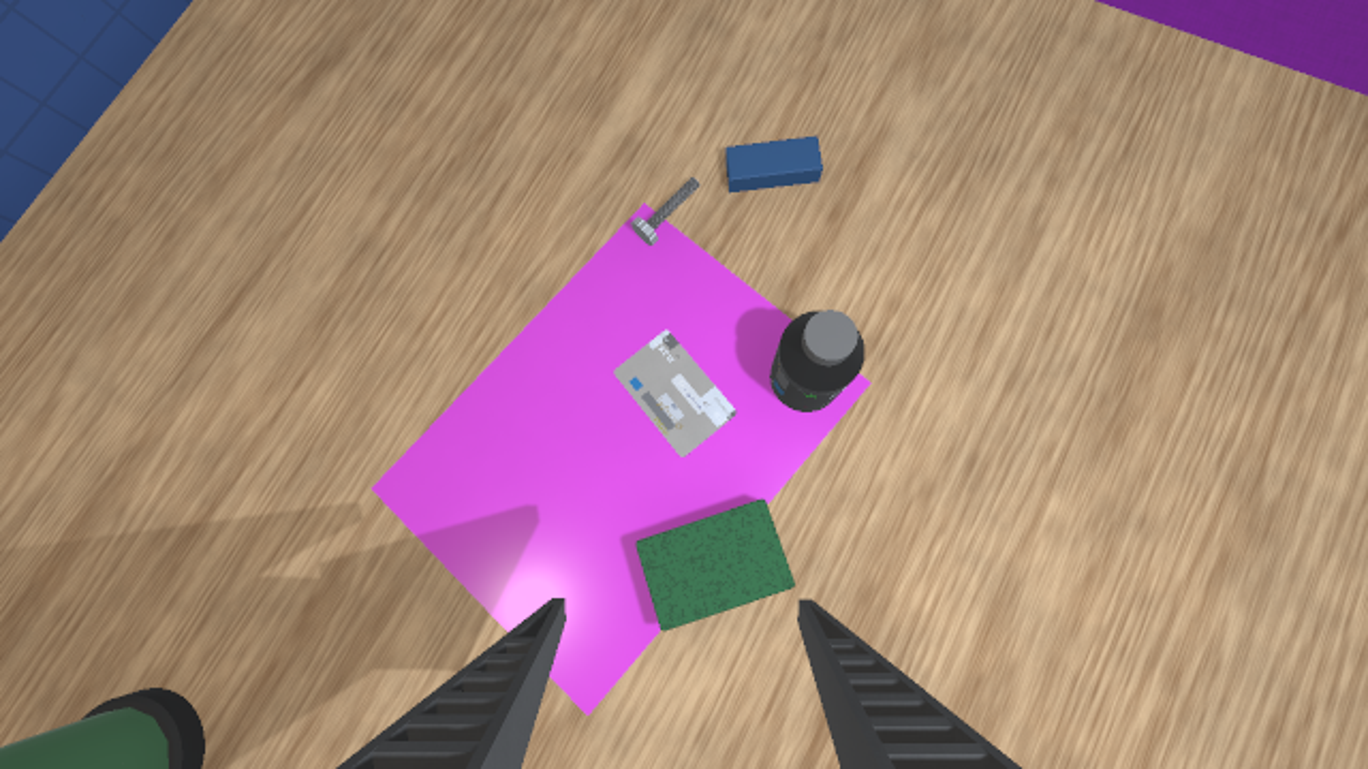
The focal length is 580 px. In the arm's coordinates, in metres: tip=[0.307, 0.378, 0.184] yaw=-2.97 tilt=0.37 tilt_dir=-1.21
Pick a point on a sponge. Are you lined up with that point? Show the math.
Sponge: at (714, 565)
Where the gripper would land: (707, 552)
Gap right in the image: about 0.005 m
Gap up in the image: about -0.008 m
Image right, in the arm's axes = (cos(yaw), sin(yaw)) = (cos(-2.97), sin(-2.97)) = (-0.985, -0.171)
Image up, in the arm's axes = (-sin(yaw), cos(yaw)) = (0.171, -0.985)
Move = gap right * image right + gap up * image up = 0.005 * (-0.985, -0.171) + (-0.008) * (0.171, -0.985) = (-0.006, 0.007) m
Target = tip + move = (0.307, 0.378) + (-0.006, 0.007) = (0.301, 0.385) m
Distance to move = sqrt((-0.006)^2 + 0.007^2) = 0.009 m
Lined up (within 0.02 m)? 0.009 < 0.02, so yes
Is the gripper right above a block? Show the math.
Block: at (772, 163)
Where the gripper would land: (707, 552)
Gap right in the image: about 0.051 m
Gap up in the image: about 0.293 m
Image right, in the arm's axes = (cos(yaw), sin(yaw)) = (cos(-2.97), sin(-2.97)) = (-0.985, -0.171)
Image up, in the arm's axes = (-sin(yaw), cos(yaw)) = (0.171, -0.985)
Move = gap right * image right + gap up * image up = 0.051 * (-0.985, -0.171) + 0.293 * (0.171, -0.985) = (0.000, -0.297) m
Target = tip + move = (0.307, 0.378) + (0.000, -0.297) = (0.307, 0.081) m
Distance to move = sqrt(0.000^2 + (-0.297)^2) = 0.297 m
Lined up (within 0.02 m)? 0.297 >= 0.02, so no
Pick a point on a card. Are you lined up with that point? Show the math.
Card: at (674, 394)
Where the gripper would land: (707, 552)
Gap right in the image: about -0.026 m
Gap up in the image: about 0.113 m
Image right, in the arm's axes = (cos(yaw), sin(yaw)) = (cos(-2.97), sin(-2.97)) = (-0.985, -0.171)
Image up, in the arm's axes = (-sin(yaw), cos(yaw)) = (0.171, -0.985)
Move = gap right * image right + gap up * image up = -0.026 * (-0.985, -0.171) + 0.113 * (0.171, -0.985) = (0.045, -0.107) m
Target = tip + move = (0.307, 0.378) + (0.045, -0.107) = (0.352, 0.271) m
Distance to move = sqrt(0.045^2 + (-0.107)^2) = 0.116 m
Lined up (within 0.02 m)? 0.116 >= 0.02, so no
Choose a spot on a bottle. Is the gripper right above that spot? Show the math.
Bottle: at (817, 359)
Where the gripper would land: (707, 552)
Gap right in the image: about 0.066 m
Gap up in the image: about 0.112 m
Image right, in the arm's axes = (cos(yaw), sin(yaw)) = (cos(-2.97), sin(-2.97)) = (-0.985, -0.171)
Image up, in the arm's axes = (-sin(yaw), cos(yaw)) = (0.171, -0.985)
Move = gap right * image right + gap up * image up = 0.066 * (-0.985, -0.171) + 0.112 * (0.171, -0.985) = (-0.046, -0.122) m
Target = tip + move = (0.307, 0.378) + (-0.046, -0.122) = (0.261, 0.256) m
Distance to move = sqrt((-0.046)^2 + (-0.122)^2) = 0.130 m
Lined up (within 0.02 m)? 0.130 >= 0.02, so no
